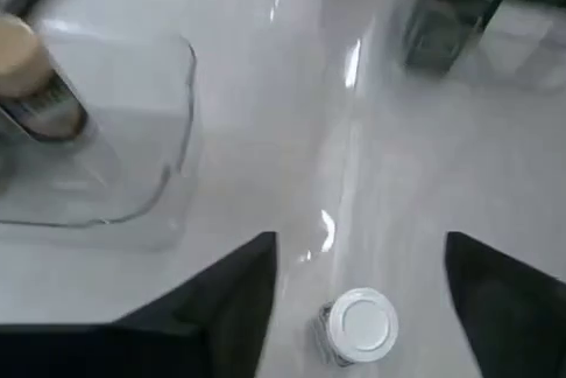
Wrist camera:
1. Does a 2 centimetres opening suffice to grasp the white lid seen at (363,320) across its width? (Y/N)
N.
